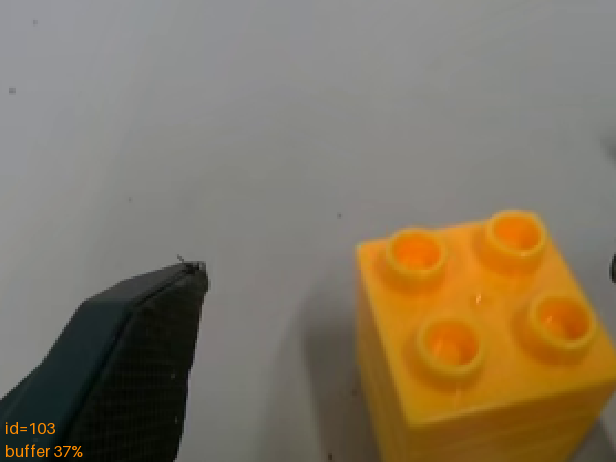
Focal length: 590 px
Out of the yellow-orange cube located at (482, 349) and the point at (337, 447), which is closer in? Pretty sure it's the yellow-orange cube located at (482, 349).
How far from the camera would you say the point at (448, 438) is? Looks like 87 millimetres.
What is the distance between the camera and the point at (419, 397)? Maybe 84 millimetres.
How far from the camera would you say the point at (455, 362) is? The depth is 89 millimetres.
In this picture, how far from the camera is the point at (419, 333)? Somewhere near 86 millimetres.
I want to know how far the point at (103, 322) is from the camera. Roughly 73 millimetres from the viewpoint.
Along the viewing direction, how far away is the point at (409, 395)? That's 84 millimetres.
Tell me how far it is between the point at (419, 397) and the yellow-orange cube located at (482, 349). About 12 millimetres.
